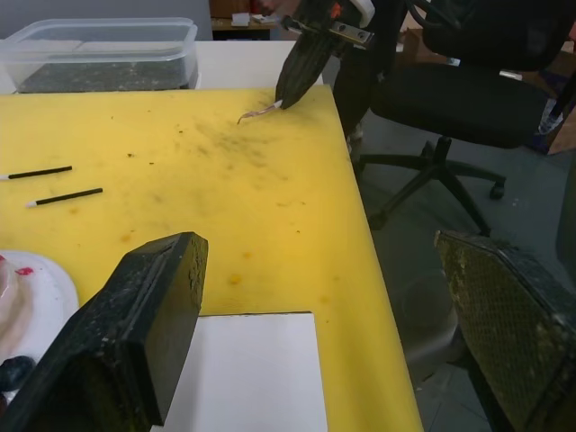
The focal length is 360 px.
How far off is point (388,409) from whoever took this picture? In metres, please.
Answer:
Around 0.153 m.
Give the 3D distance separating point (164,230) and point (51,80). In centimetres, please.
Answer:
Around 28.4 cm.
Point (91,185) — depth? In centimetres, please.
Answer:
Around 26.7 cm.
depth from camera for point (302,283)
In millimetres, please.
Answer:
Around 205 mm.
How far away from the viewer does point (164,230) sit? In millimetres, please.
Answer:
Around 233 mm.
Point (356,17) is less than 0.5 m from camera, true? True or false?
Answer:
True.
